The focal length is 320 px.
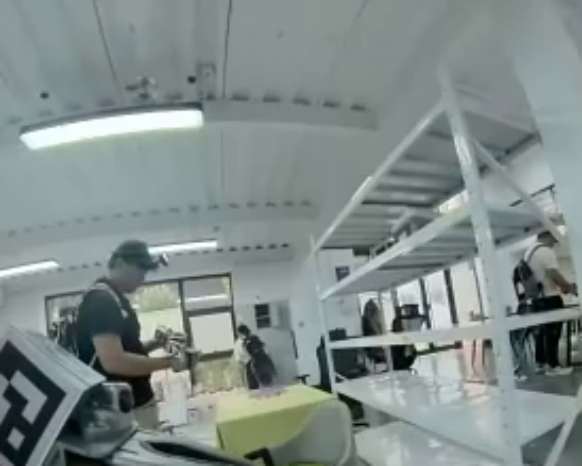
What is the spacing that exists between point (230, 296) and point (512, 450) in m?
4.840

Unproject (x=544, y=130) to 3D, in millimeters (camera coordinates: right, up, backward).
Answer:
(1007, 497, -1098)

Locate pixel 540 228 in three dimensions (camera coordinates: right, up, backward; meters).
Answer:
(1.143, 0.084, -1.234)

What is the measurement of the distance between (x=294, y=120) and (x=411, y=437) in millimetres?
2666

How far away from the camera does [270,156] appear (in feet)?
11.011

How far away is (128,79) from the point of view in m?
2.166

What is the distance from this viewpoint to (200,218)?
4.297m

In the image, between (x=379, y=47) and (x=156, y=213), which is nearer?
(x=379, y=47)

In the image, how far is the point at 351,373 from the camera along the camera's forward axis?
3.019 meters

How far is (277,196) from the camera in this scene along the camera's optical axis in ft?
13.957

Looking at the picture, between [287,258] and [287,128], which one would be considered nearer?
[287,128]

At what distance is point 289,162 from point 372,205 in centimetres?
167.8

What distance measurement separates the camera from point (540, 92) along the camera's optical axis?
3.678ft

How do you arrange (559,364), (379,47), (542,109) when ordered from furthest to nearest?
(559,364) > (379,47) > (542,109)

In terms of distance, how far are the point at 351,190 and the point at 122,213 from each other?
277.8cm

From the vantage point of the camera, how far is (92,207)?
372.1cm

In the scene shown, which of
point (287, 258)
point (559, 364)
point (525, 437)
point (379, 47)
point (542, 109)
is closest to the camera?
point (525, 437)

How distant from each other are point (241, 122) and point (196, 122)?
1.411 ft

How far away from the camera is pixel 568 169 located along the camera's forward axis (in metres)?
0.988

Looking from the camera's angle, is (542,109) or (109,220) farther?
(109,220)

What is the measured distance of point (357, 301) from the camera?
592.6cm

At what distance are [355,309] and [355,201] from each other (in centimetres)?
432.3

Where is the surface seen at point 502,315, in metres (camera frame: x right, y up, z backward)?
(0.644, -0.230, -0.819)
